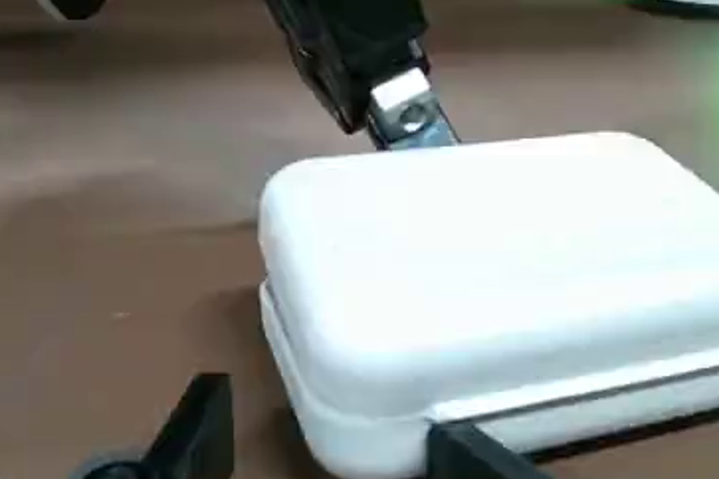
### how much left or right till im lined up with the box @ (527, 274)
Should be 37 mm to the right.

### Before grasping, in my camera's picture, do I need to go up or down to point straight at the box @ (527, 274)?
Up from the camera's view.

